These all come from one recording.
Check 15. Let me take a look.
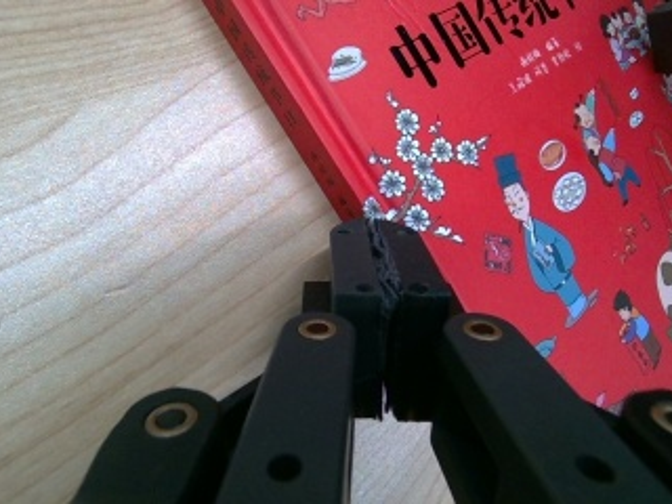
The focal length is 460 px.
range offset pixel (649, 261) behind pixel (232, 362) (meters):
0.050
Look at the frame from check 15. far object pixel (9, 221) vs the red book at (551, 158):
red book at (551, 158)
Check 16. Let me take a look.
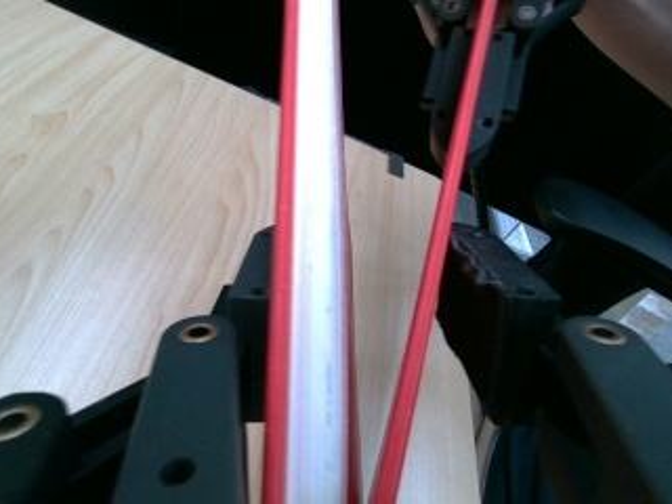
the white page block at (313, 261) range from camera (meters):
0.071
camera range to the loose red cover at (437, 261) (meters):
0.100
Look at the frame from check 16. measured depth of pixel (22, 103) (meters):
0.392
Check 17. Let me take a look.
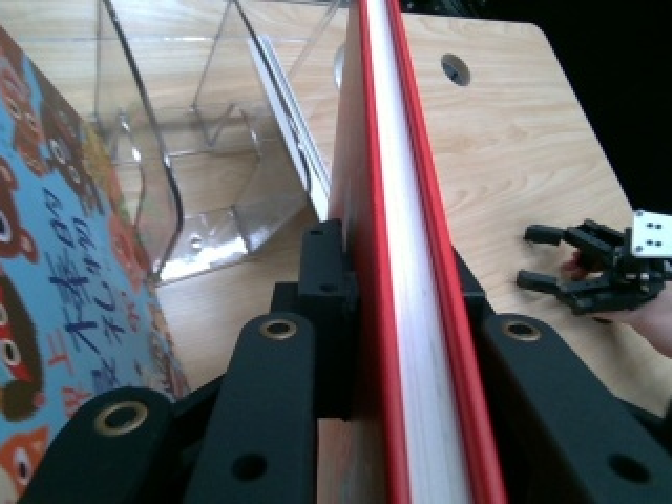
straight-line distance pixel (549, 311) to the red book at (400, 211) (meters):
0.509
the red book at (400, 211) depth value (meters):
0.087
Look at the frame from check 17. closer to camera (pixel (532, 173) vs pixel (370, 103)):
pixel (370, 103)
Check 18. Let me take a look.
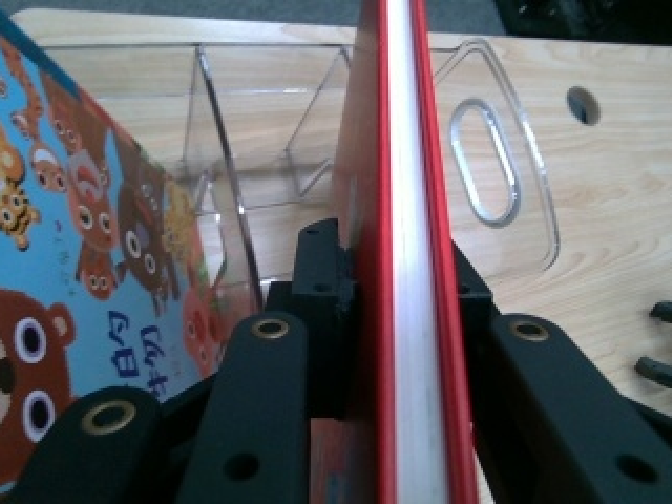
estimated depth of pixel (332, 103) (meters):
0.288
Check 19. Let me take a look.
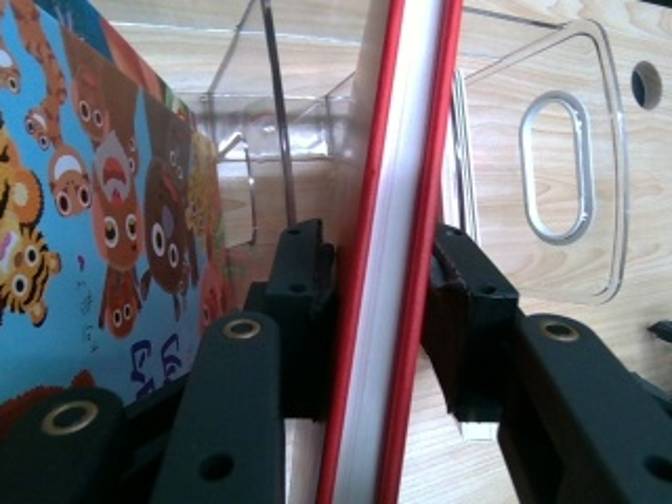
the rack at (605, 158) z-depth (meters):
0.221
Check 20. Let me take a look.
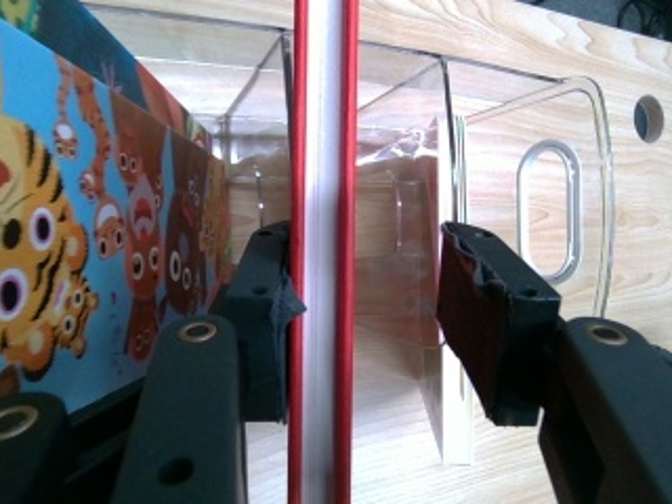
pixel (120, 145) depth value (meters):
0.125
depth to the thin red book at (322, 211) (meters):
0.098
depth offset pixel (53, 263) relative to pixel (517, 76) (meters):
-0.139
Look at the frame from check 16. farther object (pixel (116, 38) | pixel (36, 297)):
pixel (116, 38)
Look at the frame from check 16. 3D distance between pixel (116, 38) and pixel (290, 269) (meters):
0.562
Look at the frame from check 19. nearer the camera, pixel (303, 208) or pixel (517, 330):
pixel (517, 330)
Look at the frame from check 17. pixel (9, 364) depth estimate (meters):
0.115
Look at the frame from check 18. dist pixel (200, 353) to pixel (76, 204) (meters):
0.119
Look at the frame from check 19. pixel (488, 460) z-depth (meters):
0.375
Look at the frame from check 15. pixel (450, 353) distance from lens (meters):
0.067
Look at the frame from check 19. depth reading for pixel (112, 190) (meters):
0.124
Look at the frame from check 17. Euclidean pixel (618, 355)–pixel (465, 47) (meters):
0.446
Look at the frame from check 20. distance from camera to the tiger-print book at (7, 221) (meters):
0.079
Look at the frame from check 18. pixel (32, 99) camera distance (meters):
0.139
